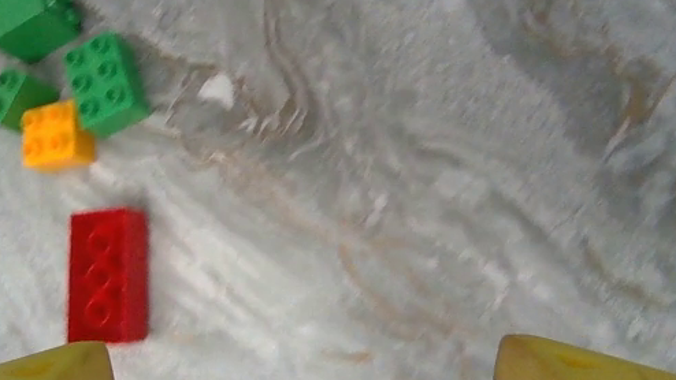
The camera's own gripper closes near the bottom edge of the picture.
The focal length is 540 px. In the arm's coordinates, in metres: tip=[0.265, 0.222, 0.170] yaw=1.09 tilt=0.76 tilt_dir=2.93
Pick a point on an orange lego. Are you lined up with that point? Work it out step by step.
Orange lego: at (58, 137)
Spot straight below the gripper: (390, 337)
Error right in the image ≈ -0.161 m
Error up in the image ≈ 0.101 m
Image right, in the arm's axes = (cos(yaw), sin(yaw)) = (cos(1.09), sin(1.09)) = (0.462, 0.887)
Image up, in the arm's axes = (-sin(yaw), cos(yaw)) = (-0.887, 0.462)
Move = error right · image right + error up · image up = -0.161 · (0.462, 0.887) + 0.101 · (-0.887, 0.462) = (-0.164, -0.096) m
New position = tip + move = (0.265, 0.222) + (-0.164, -0.096) = (0.101, 0.126) m
Distance to move = √((-0.164)² + (-0.096)²) = 0.190 m
Lined up (within 0.02 m)? 0.190 ≥ 0.02, so no
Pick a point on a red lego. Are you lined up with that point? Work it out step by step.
Red lego: at (107, 275)
Spot straight below the gripper: (390, 337)
Error right in the image ≈ -0.129 m
Error up in the image ≈ 0.030 m
Image right, in the arm's axes = (cos(yaw), sin(yaw)) = (cos(1.09), sin(1.09)) = (0.462, 0.887)
Image up, in the arm's axes = (-sin(yaw), cos(yaw)) = (-0.887, 0.462)
Move = error right · image right + error up · image up = -0.129 · (0.462, 0.887) + 0.030 · (-0.887, 0.462) = (-0.086, -0.101) m
New position = tip + move = (0.265, 0.222) + (-0.086, -0.101) = (0.179, 0.121) m
Distance to move = √((-0.086)² + (-0.101)²) = 0.133 m
Lined up (within 0.02 m)? 0.133 ≥ 0.02, so no
